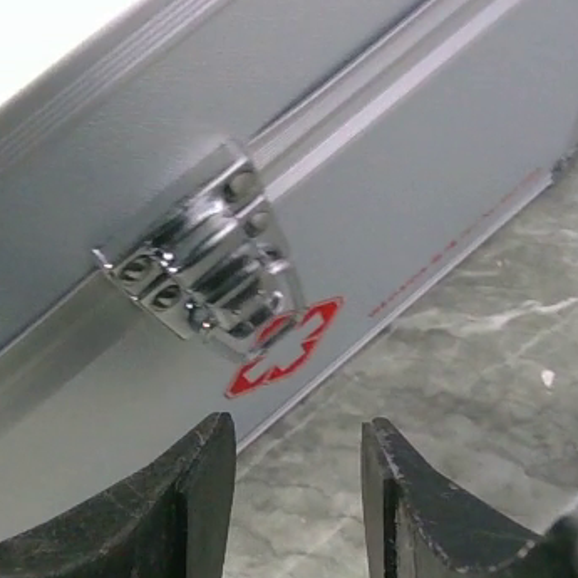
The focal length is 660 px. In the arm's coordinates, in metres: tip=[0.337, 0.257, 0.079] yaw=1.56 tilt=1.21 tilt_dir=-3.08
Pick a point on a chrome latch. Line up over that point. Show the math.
Chrome latch: at (193, 282)
Where the gripper would land: (352, 469)
Gap right in the image ≈ -0.010 m
Gap up in the image ≈ 0.014 m
Image right, in the arm's axes = (cos(yaw), sin(yaw)) = (cos(1.56), sin(1.56)) = (0.011, 1.000)
Image up, in the arm's axes = (-sin(yaw), cos(yaw)) = (-1.000, 0.011)
Move = gap right × image right + gap up × image up = -0.010 × (0.011, 1.000) + 0.014 × (-1.000, 0.011) = (-0.014, -0.010) m
Goal = tip + move = (0.337, 0.257) + (-0.014, -0.010) = (0.323, 0.247) m
Length of the move = √((-0.014)² + (-0.010)²) = 0.017 m
Lined up already (within 0.02 m)? 0.017 < 0.02, so yes
